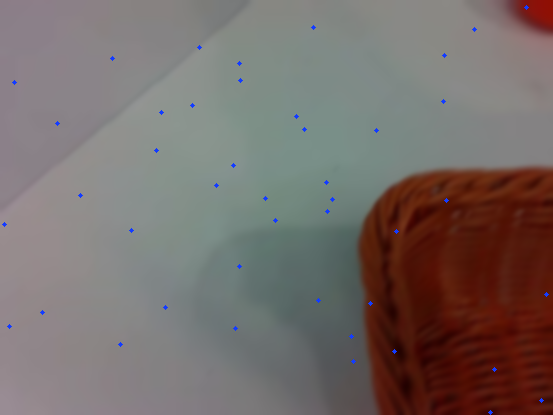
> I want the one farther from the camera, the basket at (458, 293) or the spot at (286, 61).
spot at (286, 61)
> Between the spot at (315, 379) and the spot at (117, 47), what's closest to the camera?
spot at (315, 379)
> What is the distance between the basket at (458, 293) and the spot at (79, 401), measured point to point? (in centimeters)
19.4
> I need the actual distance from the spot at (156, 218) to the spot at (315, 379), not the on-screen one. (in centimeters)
13.4
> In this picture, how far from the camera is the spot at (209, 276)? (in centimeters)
29.7
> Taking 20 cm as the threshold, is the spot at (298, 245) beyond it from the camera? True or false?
True.
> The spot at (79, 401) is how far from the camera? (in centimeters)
26.6
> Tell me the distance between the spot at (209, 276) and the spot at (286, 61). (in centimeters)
17.4
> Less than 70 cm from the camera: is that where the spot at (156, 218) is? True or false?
True.
